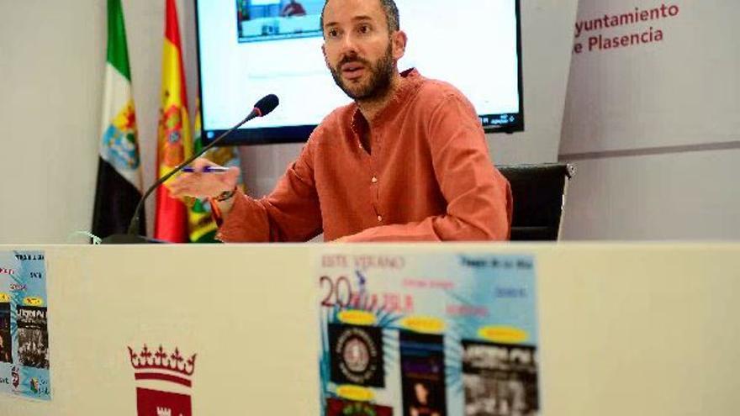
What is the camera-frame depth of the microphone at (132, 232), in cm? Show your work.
Opposite edges: (274, 94), (129, 244)
Physical span across the view ≈ 38.7 cm
Apparent span = √((274 - 129)² + (244 - 94)²) = 209 px
Focal length ≈ 740 px
Depth = focal length × physical span / apparent span = 740 × 38.7 / 209 = 137.0 cm
